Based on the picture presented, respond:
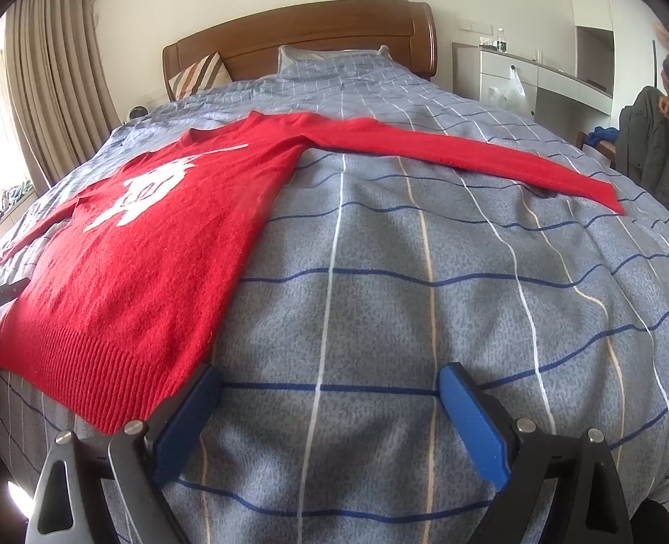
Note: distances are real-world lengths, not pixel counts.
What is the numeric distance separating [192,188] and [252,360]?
0.189 meters

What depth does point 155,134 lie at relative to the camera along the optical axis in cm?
78.8

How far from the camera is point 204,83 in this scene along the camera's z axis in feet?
4.598

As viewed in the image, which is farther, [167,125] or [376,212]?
[167,125]

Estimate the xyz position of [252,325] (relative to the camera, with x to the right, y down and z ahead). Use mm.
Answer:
(-35, 23, 117)

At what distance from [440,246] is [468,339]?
2.13 inches

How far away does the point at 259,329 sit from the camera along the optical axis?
4.54 inches

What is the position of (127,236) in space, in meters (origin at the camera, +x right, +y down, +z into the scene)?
(-0.162, -0.030, 0.177)

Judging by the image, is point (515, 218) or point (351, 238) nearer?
point (351, 238)

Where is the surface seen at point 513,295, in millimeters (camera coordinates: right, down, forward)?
(84, 10, 114)

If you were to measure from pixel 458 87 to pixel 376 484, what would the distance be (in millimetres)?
2149

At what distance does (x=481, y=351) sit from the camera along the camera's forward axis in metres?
0.099

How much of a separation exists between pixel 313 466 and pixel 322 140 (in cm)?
27.7

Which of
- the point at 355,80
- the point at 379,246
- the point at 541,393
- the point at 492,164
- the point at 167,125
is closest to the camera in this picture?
the point at 541,393

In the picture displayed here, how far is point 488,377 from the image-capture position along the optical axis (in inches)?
3.60

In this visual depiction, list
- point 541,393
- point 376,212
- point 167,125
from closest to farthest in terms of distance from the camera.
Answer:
1. point 541,393
2. point 376,212
3. point 167,125

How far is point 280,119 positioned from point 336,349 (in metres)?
0.406

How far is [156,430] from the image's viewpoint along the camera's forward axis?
0.194ft

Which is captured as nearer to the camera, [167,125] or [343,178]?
[343,178]

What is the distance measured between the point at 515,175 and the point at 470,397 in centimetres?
21.6

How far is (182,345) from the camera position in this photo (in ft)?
0.359

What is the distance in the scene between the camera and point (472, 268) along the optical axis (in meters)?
0.127

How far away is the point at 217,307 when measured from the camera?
0.119 meters
